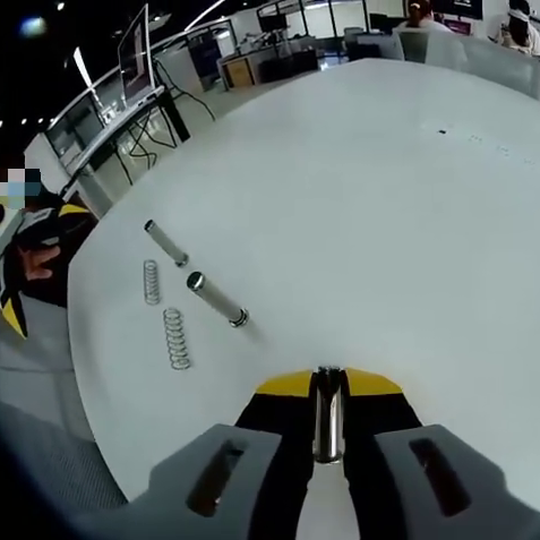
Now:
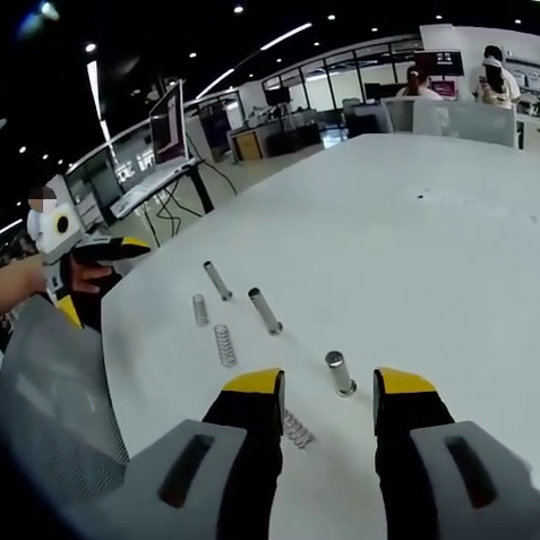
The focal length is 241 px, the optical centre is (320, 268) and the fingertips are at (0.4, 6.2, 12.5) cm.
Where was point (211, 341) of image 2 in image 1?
[160, 330]
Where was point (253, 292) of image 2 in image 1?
[194, 280]
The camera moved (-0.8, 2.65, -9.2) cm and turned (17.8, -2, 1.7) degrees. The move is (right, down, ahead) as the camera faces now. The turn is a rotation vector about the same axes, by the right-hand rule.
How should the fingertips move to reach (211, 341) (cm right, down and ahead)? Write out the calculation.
Match in image 1: (160, 330)
Lens distortion: large, but it has little effect on this depth
With the camera's turn undone = (160, 330) rotated by (-17.8, 2, -1.7) degrees = (153, 423)
Parallax in y = 423 - 341 = 82 px
Pixels from centre = 423 - 268 = 155 px
Depth = (focal length * move down - pixels from centre * move ahead) / parallax = (241 * 2.65 - 155 * (-9.2)) / 82 = (638.65 - (-1426)) / 82 = 2064.65 / 82 = 25.2 cm
Right of the camera ~ -12.9 cm
Down from the camera ~ 8.6 cm
Offset = (right, down, depth) - fingertips = (-12.9, 8.6, 25.2) - (0.4, 6.2, 12.5) = (-13.3, 2.4, 12.7) cm
Would closing now pinch that exact spot? no
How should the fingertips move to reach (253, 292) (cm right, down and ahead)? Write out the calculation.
Match in image 1: (194, 280)
Lens distortion: large, but it has little effect on this depth
With the camera's turn undone = (194, 280) rotated by (-17.8, 2, -1.7) degrees = (198, 362)
Parallax in y = 362 - 292 = 70 px
Pixels from centre = 362 - 268 = 94 px
Depth = (focal length * move down - pixels from centre * move ahead) / parallax = (241 * 2.65 - 94 * (-9.2)) / 70 = (638.65 - (-864.8)) / 70 = 1503.45 / 70 = 21.5 cm
Right of the camera ~ -6.2 cm
Down from the camera ~ 2.3 cm
Offset = (right, down, depth) - fingertips = (-6.2, 2.3, 21.5) - (0.4, 6.2, 12.5) = (-6.6, -3.9, 9.0) cm
Would closing now pinch that exact spot? no
